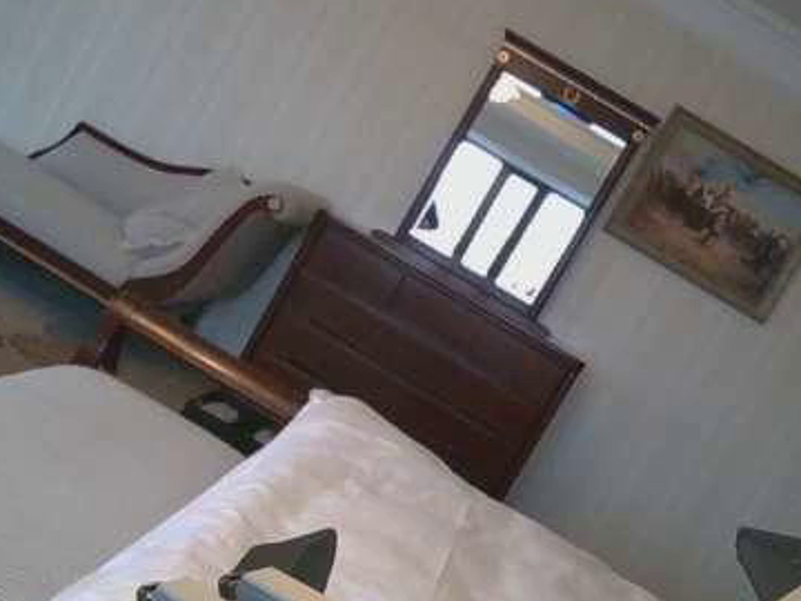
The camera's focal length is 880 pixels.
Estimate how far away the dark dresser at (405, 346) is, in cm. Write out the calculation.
Real size ~ 110.8 cm
Edge pixels: (286, 281), (545, 423)
Size in the image = sqrt((545 - 286)**2 + (423 - 281)**2) = 295 px
Distance = focal length * real size / size in the image = 880 * 110.8 / 295 = 330.5 cm
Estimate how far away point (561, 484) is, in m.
3.78
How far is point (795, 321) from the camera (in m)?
3.70
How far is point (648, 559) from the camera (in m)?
3.79
